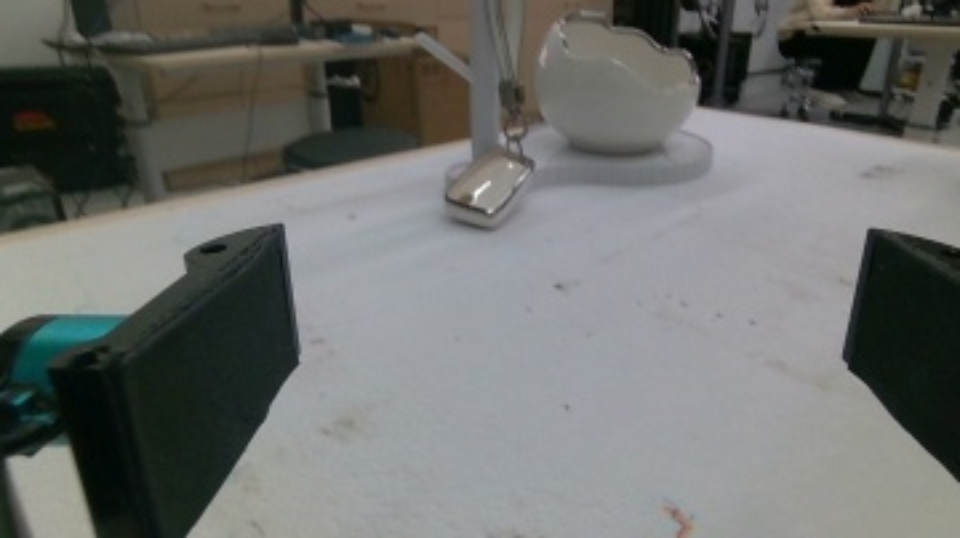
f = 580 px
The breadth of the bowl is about 5 inches.
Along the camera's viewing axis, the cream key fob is 14 inches out.
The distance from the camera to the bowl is 17 inches.
